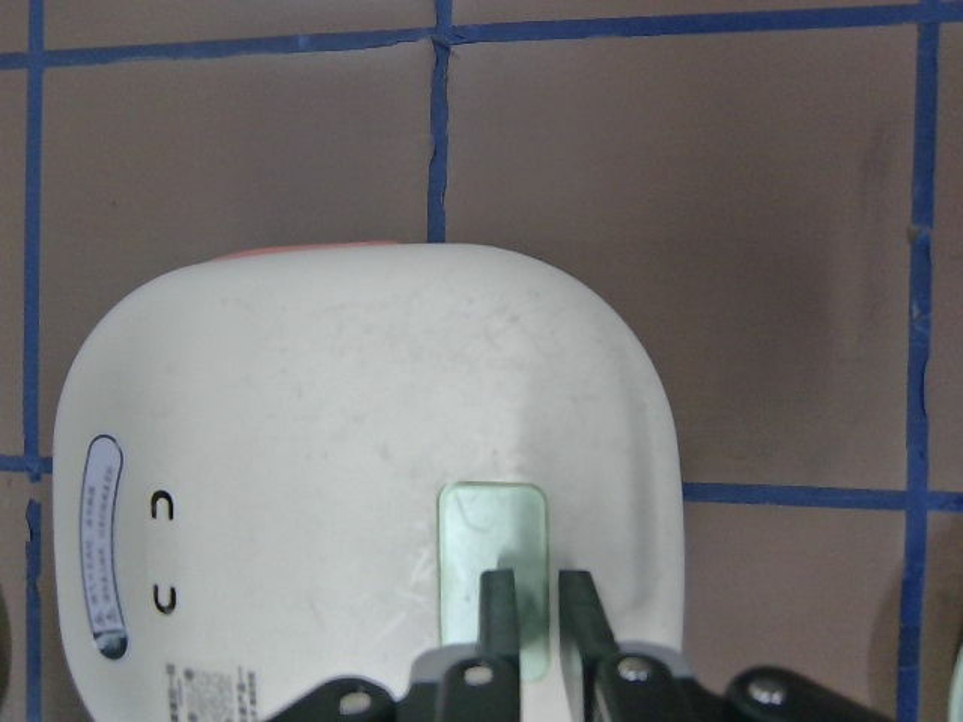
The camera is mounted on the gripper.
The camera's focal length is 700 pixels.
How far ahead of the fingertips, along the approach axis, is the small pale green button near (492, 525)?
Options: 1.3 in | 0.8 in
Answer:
0.8 in
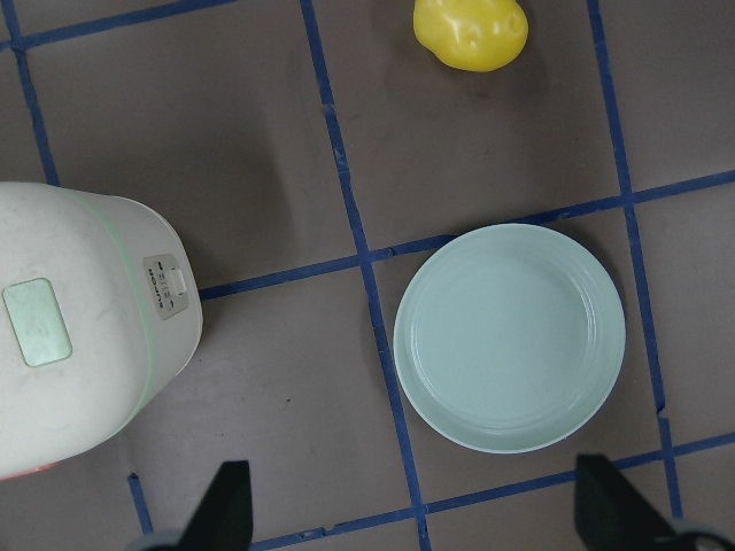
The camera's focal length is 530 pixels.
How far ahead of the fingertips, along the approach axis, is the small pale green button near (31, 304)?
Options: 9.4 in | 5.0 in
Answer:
5.0 in
